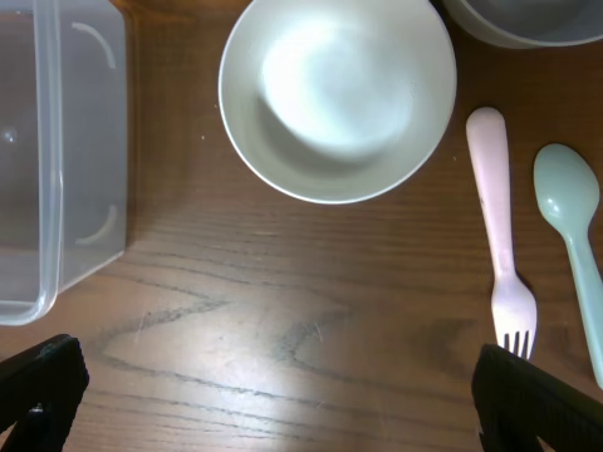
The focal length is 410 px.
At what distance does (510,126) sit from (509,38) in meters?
0.056

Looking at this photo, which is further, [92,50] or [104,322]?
[104,322]

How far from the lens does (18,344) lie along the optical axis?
0.285m

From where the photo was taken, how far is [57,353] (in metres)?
0.083

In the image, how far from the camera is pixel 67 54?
21.4cm

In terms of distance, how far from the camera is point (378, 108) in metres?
0.250

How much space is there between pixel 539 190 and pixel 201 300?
0.727 feet

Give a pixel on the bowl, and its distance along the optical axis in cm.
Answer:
(338, 93), 25.0 cm

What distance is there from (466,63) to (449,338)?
0.170 metres

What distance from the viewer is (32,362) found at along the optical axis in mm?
77

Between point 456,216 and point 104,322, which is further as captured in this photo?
point 104,322

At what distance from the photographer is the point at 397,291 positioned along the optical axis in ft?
0.875

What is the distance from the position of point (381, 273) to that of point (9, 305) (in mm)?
208

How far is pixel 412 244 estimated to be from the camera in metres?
0.262

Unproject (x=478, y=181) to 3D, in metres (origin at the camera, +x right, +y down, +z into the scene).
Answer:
(0.106, -0.027, 0.253)

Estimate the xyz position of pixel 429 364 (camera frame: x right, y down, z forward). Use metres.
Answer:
(0.083, 0.091, 0.272)

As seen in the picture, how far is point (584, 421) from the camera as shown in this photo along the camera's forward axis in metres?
0.064

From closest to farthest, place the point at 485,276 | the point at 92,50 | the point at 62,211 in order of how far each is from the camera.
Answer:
the point at 62,211 < the point at 92,50 < the point at 485,276
